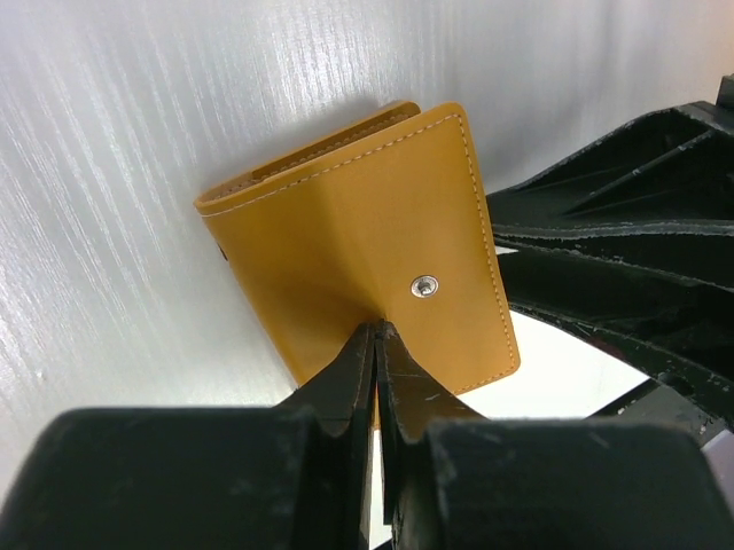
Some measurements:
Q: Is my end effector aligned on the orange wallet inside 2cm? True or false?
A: false
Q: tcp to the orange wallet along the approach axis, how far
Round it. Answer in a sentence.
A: I'd say 1cm.
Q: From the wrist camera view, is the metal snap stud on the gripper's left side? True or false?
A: false
